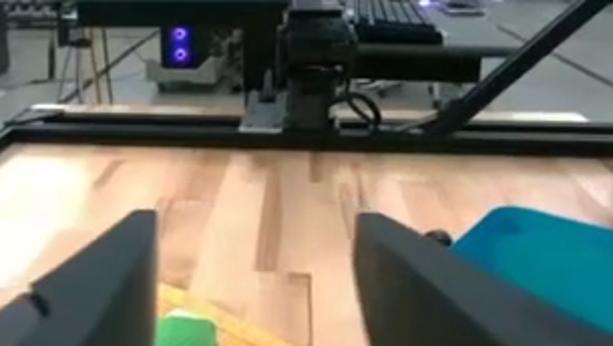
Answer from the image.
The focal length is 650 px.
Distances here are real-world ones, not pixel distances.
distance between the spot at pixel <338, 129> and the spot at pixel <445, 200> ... 0.179 m.
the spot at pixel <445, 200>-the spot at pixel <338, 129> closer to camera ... The spot at pixel <445, 200>.
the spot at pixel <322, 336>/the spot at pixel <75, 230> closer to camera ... The spot at pixel <322, 336>.
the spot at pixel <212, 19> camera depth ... 1.060 m.
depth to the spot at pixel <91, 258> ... 0.083 m.
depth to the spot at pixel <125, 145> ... 0.753 m.
